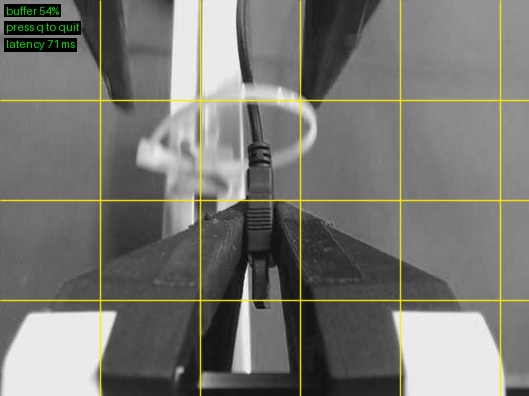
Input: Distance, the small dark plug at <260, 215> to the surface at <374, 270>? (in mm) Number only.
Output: 60
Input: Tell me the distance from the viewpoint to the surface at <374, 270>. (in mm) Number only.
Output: 82
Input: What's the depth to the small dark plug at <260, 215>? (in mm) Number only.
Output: 139
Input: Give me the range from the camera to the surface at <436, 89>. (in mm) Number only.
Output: 266
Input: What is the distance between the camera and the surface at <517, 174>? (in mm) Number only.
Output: 248
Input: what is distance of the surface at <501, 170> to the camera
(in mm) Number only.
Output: 248
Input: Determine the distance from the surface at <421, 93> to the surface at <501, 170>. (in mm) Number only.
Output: 53
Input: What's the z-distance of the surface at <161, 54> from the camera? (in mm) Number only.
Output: 248
